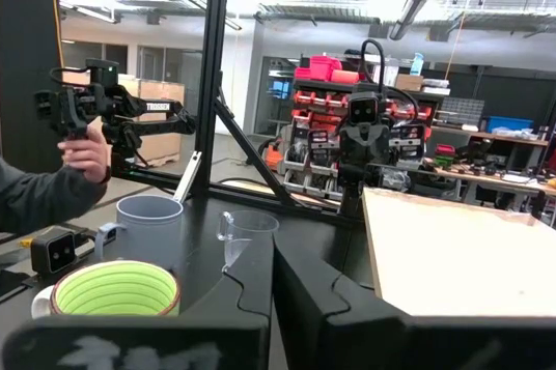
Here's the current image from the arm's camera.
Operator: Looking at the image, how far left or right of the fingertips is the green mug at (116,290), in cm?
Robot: left 11.0
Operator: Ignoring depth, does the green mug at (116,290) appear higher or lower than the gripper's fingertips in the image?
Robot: lower
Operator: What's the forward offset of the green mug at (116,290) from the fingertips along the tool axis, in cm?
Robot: 13.5
